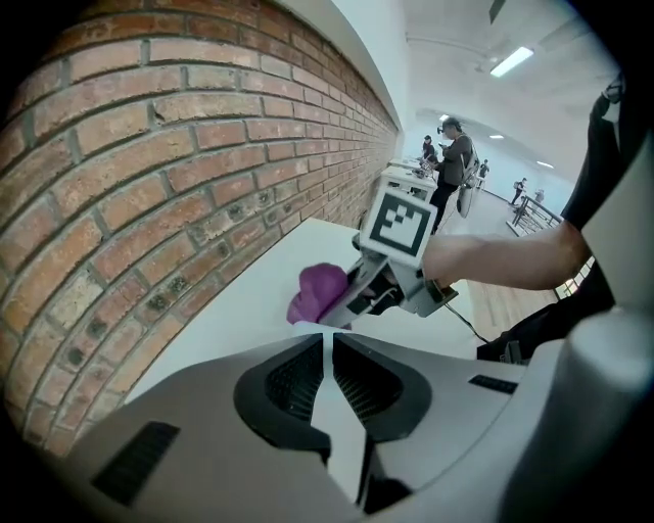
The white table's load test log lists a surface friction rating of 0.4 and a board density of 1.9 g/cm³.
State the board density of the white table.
The white table's board density is 1.9 g/cm³.
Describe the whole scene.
A white table runs along a brick wall, with a gripper's jaws in the foreground. A person's arm reaches toward a device that carries a black-and-white square marker, next to a purple object. Further back, several people stand in a bright white room with ceiling lights and a railing.
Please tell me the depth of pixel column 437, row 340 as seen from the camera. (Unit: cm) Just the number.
27.6
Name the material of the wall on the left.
Brick.
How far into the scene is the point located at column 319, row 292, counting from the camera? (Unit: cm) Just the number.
20.9
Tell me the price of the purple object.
Can't tell from the photo.
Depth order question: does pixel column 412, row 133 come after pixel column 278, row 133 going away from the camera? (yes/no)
yes
